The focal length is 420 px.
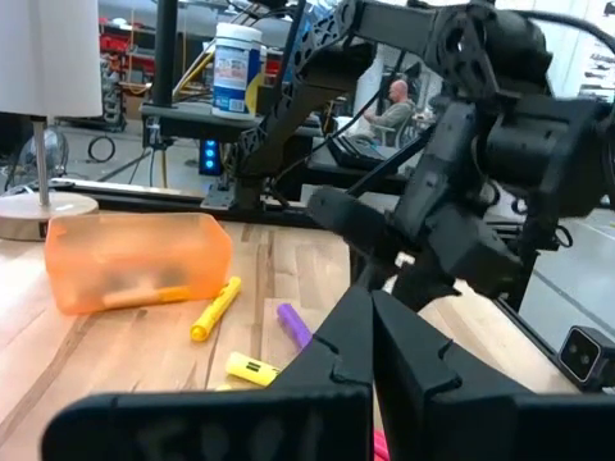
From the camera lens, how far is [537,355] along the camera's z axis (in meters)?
0.44

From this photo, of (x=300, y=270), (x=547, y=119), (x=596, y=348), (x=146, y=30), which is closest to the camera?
(x=547, y=119)

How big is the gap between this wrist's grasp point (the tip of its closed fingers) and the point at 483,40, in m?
0.24

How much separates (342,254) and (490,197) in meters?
0.37

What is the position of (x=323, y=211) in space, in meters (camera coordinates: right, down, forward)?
(0.013, -0.014, 0.320)

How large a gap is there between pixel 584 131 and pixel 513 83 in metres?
0.07

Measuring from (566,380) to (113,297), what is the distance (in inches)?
18.79

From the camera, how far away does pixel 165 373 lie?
0.35m

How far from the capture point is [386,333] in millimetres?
81

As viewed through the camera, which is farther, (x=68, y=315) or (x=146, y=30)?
(x=146, y=30)

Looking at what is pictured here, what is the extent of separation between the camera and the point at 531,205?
10.64 inches

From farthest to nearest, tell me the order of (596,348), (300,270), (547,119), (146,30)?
(146,30) → (300,270) → (596,348) → (547,119)

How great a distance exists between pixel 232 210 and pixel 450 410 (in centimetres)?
71.1

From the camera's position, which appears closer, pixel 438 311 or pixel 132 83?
pixel 438 311

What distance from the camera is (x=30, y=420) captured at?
28.5cm

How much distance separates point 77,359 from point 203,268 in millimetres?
151

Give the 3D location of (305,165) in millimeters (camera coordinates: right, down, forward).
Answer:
(-3, -142, 918)

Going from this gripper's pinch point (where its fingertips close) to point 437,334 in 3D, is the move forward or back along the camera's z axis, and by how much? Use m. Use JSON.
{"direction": "back", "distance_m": 0.032}

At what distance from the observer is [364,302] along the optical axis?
94 mm

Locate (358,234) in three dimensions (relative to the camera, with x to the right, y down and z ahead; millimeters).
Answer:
(39, 4, 314)

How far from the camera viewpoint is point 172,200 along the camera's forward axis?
2.557 feet

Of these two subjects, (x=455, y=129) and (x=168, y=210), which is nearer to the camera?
(x=455, y=129)

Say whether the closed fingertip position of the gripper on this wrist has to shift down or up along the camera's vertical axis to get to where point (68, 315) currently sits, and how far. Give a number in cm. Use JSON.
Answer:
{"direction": "down", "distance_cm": 6.4}

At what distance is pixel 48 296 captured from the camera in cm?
44.7

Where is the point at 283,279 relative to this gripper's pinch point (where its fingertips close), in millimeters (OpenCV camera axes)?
(-48, 44, 438)

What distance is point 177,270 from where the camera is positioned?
1.494ft
